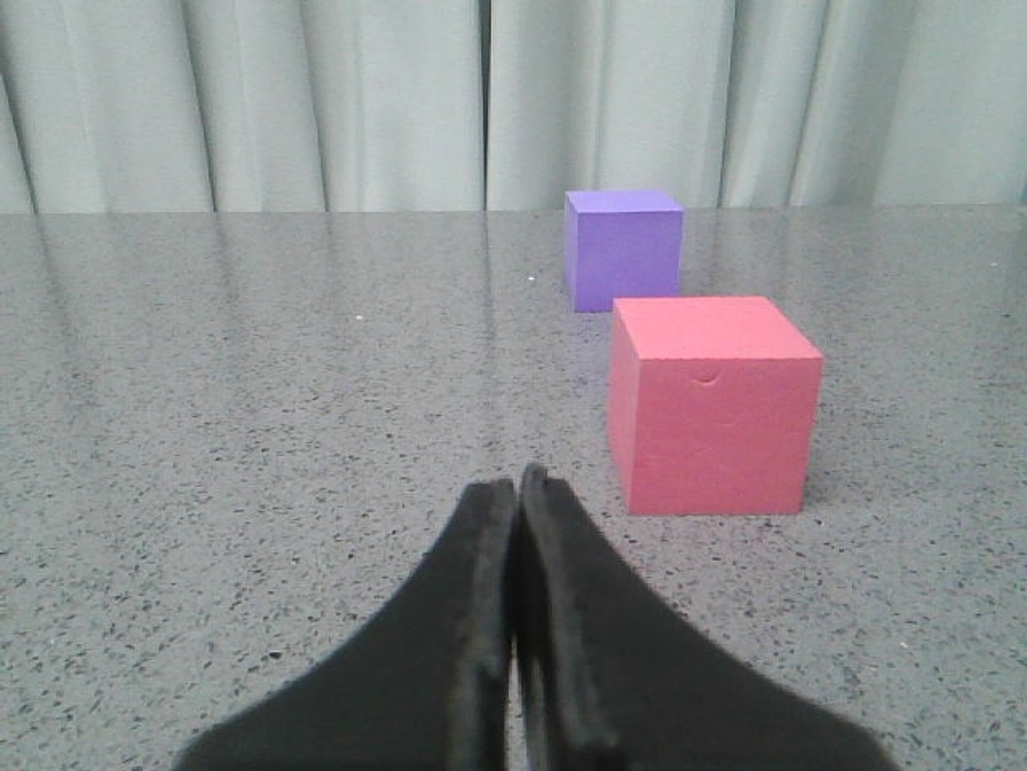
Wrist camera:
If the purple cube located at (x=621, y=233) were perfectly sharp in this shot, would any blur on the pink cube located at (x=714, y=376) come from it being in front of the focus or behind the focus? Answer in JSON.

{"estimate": "in front of the focus"}

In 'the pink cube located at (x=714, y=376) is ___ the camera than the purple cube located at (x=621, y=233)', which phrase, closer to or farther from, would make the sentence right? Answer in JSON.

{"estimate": "closer to"}

